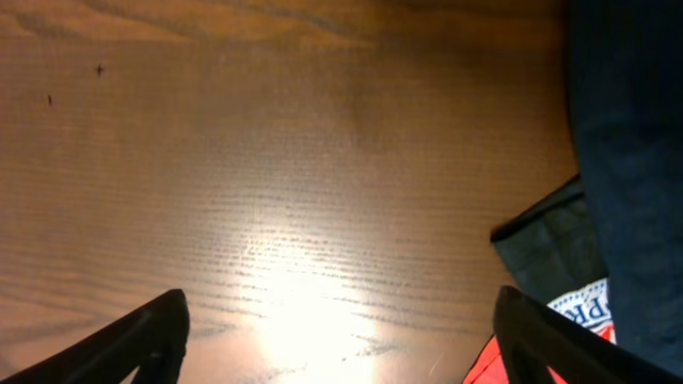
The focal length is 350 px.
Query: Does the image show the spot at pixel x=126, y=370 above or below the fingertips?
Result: below
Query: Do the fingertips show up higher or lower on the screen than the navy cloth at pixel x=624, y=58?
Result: lower
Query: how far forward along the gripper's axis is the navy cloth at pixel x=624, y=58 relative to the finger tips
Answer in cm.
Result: 10.7
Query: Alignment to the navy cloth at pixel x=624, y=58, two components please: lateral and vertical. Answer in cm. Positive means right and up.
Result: (13.8, 6.1)
